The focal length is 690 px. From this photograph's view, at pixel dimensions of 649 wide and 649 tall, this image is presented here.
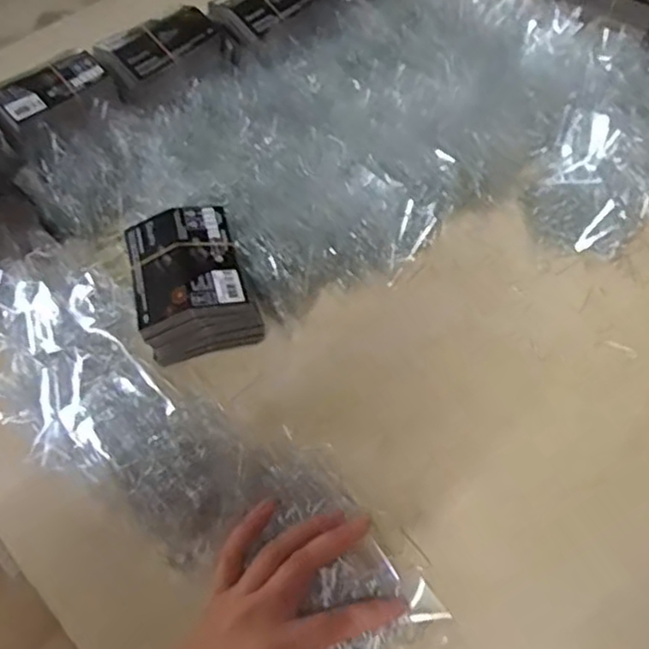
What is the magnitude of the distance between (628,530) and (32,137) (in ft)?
1.806

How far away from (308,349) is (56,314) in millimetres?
196

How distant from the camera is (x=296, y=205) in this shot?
21.07 inches

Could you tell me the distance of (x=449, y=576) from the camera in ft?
1.372

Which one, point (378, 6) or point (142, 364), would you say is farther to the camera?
point (378, 6)

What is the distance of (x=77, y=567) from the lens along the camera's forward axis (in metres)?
0.434

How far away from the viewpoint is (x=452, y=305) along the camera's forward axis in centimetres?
53.1

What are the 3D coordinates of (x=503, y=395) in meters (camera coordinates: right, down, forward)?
(0.127, 0.051, 0.489)

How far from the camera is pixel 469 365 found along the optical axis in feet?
1.651

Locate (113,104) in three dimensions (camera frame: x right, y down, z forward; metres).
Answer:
(-0.190, -0.198, 0.618)

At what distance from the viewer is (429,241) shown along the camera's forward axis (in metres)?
0.556

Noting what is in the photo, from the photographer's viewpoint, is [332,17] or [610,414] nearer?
[610,414]

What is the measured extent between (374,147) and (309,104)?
0.259 feet

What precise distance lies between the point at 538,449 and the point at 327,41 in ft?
1.384

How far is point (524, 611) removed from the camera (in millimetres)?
403

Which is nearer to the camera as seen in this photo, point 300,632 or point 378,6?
point 300,632

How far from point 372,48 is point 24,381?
430mm

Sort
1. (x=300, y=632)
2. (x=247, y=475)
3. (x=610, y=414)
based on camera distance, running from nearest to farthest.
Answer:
(x=300, y=632) → (x=247, y=475) → (x=610, y=414)

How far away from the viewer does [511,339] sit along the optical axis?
513 millimetres

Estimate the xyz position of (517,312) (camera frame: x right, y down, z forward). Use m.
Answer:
(0.147, -0.009, 0.526)

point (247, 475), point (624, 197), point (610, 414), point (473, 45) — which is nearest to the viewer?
point (247, 475)

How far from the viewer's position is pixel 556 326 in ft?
1.690

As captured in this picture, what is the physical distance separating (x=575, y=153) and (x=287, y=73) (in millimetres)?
262
